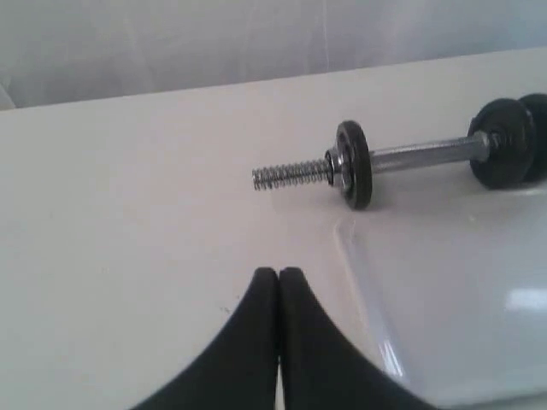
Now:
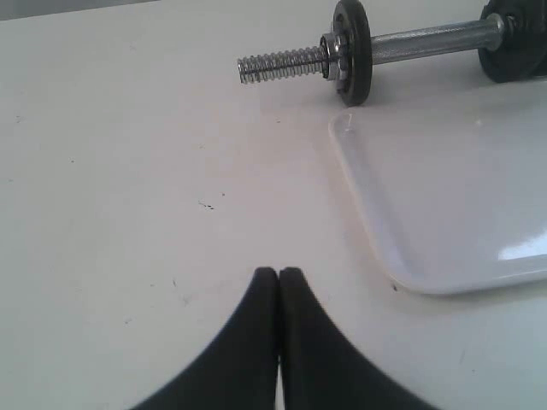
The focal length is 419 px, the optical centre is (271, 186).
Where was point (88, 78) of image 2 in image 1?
[115, 174]
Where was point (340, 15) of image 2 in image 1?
[342, 133]
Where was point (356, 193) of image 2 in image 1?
[361, 301]
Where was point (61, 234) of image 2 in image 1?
[91, 339]
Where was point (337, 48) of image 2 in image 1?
[340, 161]
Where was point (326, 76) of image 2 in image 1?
[331, 184]
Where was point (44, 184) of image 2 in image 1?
[75, 285]
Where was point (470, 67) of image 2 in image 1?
[462, 170]
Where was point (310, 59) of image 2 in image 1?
[316, 170]
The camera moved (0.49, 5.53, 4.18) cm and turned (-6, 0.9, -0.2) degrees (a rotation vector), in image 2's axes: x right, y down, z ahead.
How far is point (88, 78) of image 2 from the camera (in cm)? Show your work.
Same point in image 1: (115, 174)
Lens distortion: small
Corrected for the turn = (115, 174) rotated by (6, -0.9, 0.2) degrees = (106, 129)
Shift in y = 129 − 78 = 51 px
Pixels from centre = 129 − 186 = -57 px
Depth = (focal length × move down − pixels from centre × move ahead) / shift = (419 × 5.53 − (-57) × 4.18) / 51 = (2317.07 − (-238.26)) / 51 = 2555.33 / 51 = 50.1 cm
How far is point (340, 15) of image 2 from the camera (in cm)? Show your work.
Same point in image 1: (342, 133)
Lens distortion: small
Corrected for the turn = (342, 133) rotated by (6, -0.9, 0.2) degrees = (337, 88)
Shift in y = 88 − 15 = 73 px
Pixels from centre = 88 − 186 = -98 px
Depth = (focal length × move down − pixels from centre × move ahead) / shift = (419 × 5.53 − (-98) × 4.18) / 73 = (2317.07 − (-409.64)) / 73 = 2726.71 / 73 = 37.4 cm
